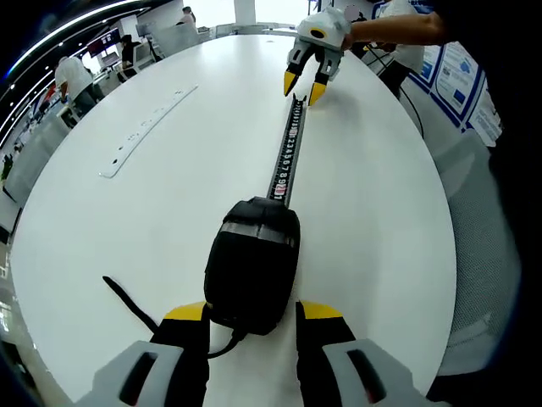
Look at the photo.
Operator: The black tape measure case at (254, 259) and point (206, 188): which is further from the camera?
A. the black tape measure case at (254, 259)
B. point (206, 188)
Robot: B
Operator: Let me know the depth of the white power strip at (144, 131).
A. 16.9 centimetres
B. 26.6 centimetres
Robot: B
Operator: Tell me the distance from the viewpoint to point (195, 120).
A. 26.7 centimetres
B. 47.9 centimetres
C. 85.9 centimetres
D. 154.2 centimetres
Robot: A
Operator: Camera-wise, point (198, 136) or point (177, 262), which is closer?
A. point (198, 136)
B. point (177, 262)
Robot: B
